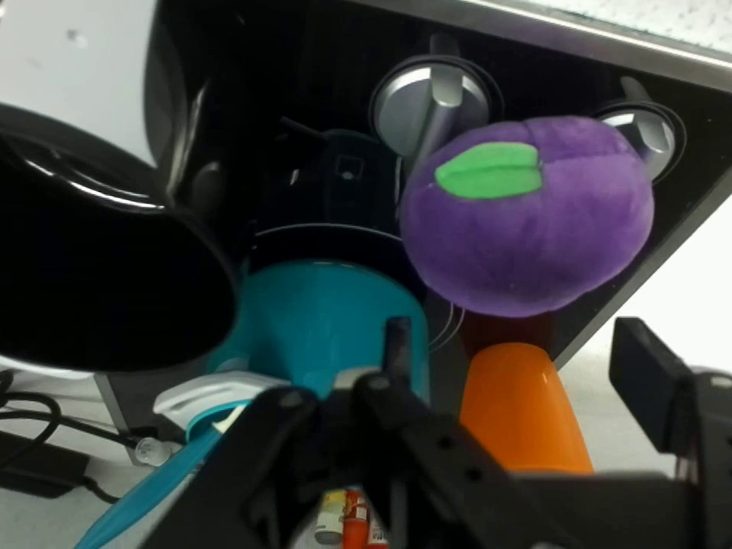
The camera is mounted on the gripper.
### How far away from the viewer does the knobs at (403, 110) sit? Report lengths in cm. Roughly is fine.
20 centimetres

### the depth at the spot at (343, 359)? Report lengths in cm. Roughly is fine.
23 centimetres

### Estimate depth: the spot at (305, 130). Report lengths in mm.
218 millimetres

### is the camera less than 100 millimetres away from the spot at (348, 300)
no

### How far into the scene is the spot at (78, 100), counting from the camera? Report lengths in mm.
120 millimetres

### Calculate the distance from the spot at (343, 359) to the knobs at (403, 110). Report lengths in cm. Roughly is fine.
10 centimetres

